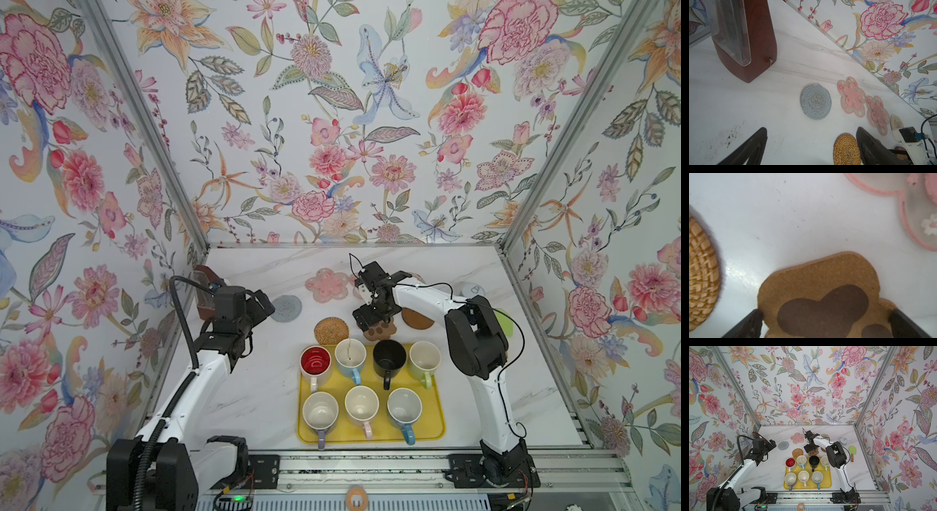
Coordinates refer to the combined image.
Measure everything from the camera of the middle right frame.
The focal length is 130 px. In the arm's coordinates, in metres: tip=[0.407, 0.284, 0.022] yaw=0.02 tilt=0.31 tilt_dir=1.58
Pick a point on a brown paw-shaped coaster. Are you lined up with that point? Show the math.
Brown paw-shaped coaster: pixel (820, 277)
Going straight down, the gripper lands at: (823, 316)
Offset right in the picture ≈ -0.001 m
Offset up in the picture ≈ 0.028 m
Picture right, in the arm's axes = (cos(yaw), sin(yaw)) = (cos(0.02), sin(0.02)) = (1.000, 0.020)
Picture up, in the arm's axes = (-sin(yaw), cos(yaw)) = (-0.020, 1.000)
Move = offset right · picture right + offset up · picture up = -0.001 · (1.000, 0.020) + 0.028 · (-0.020, 1.000) = (-0.002, 0.028) m
New position = tip + move = (0.407, 0.284) + (-0.002, 0.028) = (0.405, 0.312) m
Distance to move = √((-0.002)² + 0.028²) = 0.028 m
Lined up (within 0.02 m)? 0.028 ≥ 0.02, so no
